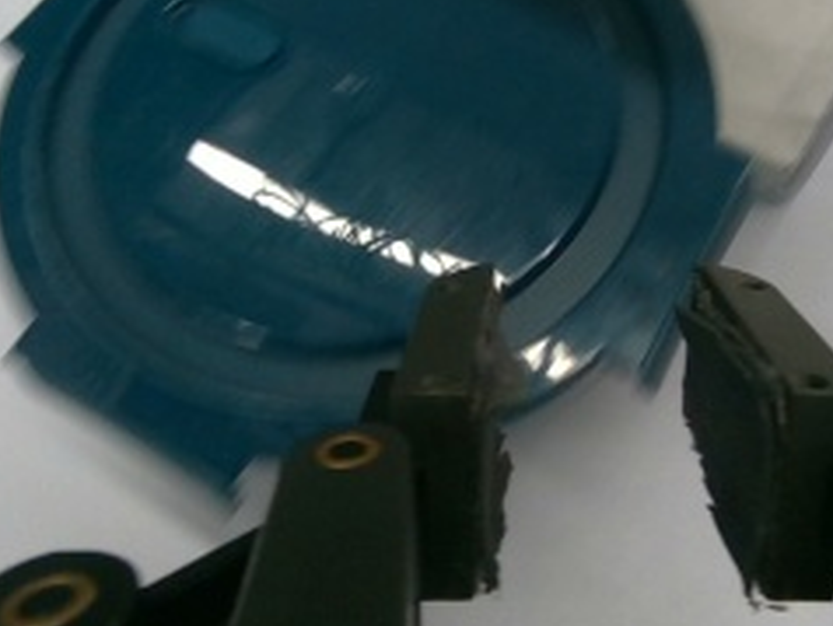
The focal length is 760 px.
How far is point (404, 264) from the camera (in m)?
0.144
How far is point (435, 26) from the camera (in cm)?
16.3
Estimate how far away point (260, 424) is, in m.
0.132
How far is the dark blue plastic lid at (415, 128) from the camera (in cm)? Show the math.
Real size ≈ 14.4 cm
Edges: (3, 233), (702, 56)
Apparent size = √((702 - 3)² + (233 - 56)²) = 721 px
Depth = focal length · real size / apparent size = 760 · 14.4 / 721 = 15.2 cm
